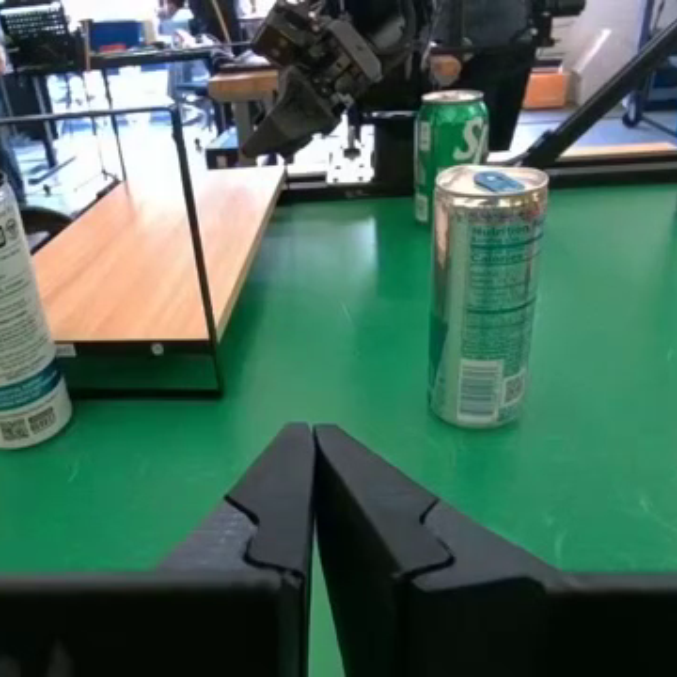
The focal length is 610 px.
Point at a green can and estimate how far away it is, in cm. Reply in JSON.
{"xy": [454, 115], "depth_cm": 54.5}
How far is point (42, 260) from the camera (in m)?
0.531
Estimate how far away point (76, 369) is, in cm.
41.0
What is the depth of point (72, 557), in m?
0.295
